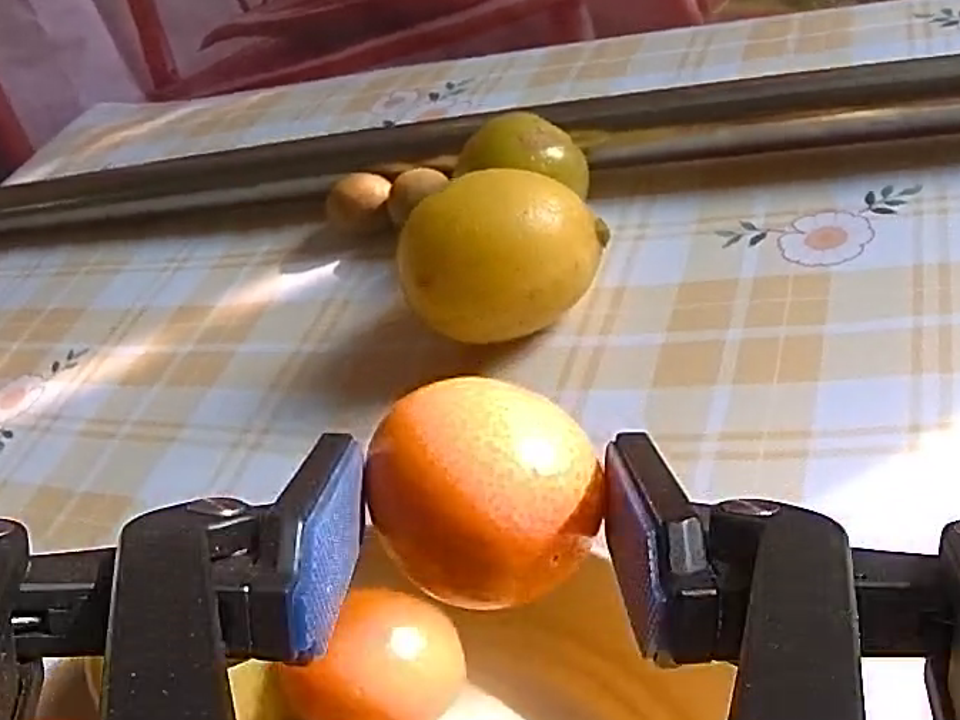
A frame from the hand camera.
> Sorting objects by depth in ascending order, with depth measured from the camera, which comes last, the lemon at column 498, row 251 or the small orange at column 481, row 476?
The lemon
> In a Cartesian frame with y pointing up over the image, would subtracting the y of the lemon at column 498, row 251 from the y of the small orange at column 481, row 476 give a negative or positive number?
Negative
> If you swept your eyes up from the bottom edge of the picture, which of the small orange at column 481, row 476 or the lemon at column 498, row 251 would you come to first?
The small orange
